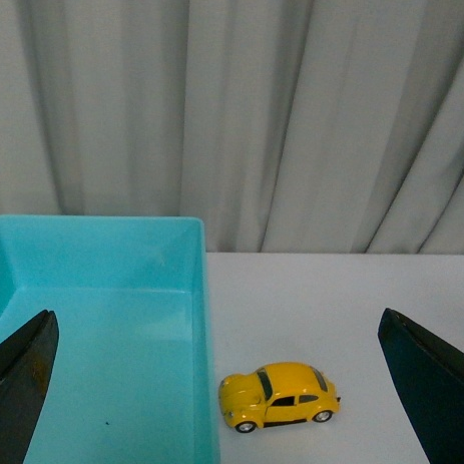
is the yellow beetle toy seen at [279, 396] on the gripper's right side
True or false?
True.
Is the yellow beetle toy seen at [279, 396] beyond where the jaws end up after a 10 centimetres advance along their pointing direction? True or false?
True.
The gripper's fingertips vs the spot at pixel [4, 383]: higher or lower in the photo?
Higher.
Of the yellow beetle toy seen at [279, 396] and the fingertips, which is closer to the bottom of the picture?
The yellow beetle toy seen at [279, 396].
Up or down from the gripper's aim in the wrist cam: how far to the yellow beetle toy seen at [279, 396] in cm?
21.6 centimetres down.
